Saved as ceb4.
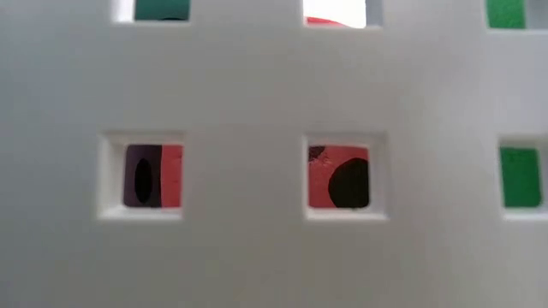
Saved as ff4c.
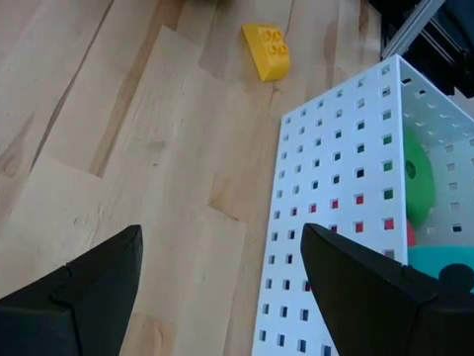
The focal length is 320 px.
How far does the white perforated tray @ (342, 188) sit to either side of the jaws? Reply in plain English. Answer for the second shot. Close to 3.8 inches to the right.
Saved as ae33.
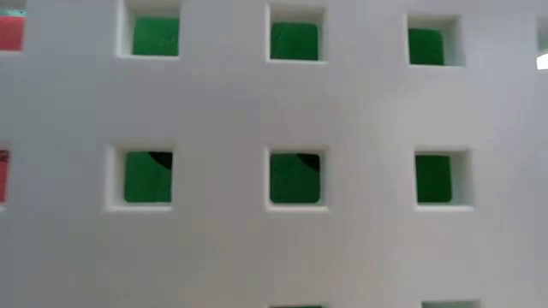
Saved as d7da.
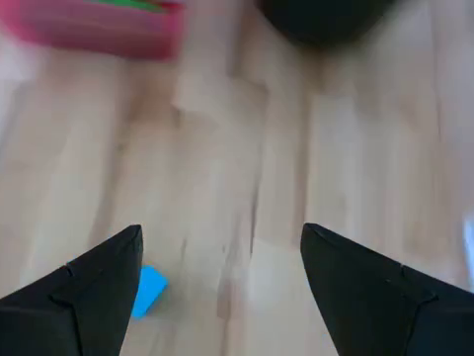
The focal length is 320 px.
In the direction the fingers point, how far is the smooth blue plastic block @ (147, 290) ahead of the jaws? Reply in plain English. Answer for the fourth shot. About 3.3 inches.
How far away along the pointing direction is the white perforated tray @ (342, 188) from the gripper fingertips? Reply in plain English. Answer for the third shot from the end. Something like 4.9 inches.
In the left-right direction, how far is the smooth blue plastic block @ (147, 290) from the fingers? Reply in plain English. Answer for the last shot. Around 1.7 inches to the left.
